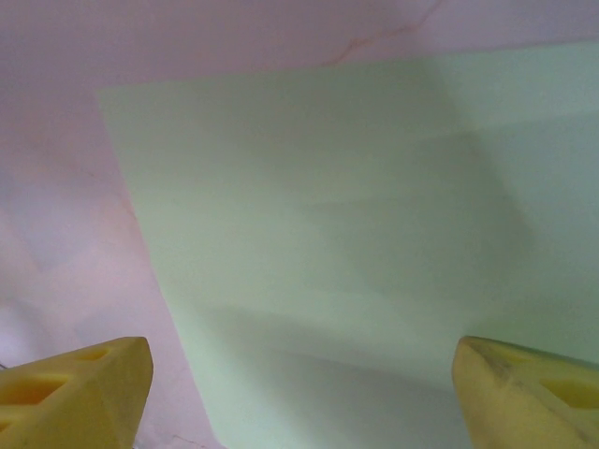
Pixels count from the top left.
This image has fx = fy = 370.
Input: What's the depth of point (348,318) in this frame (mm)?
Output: 111mm
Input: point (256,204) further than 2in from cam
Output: yes
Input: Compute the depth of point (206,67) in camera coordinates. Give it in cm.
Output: 10cm
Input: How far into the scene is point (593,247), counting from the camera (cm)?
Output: 7cm
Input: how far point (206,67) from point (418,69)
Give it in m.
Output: 0.06m
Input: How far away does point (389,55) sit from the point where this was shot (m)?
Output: 0.07m
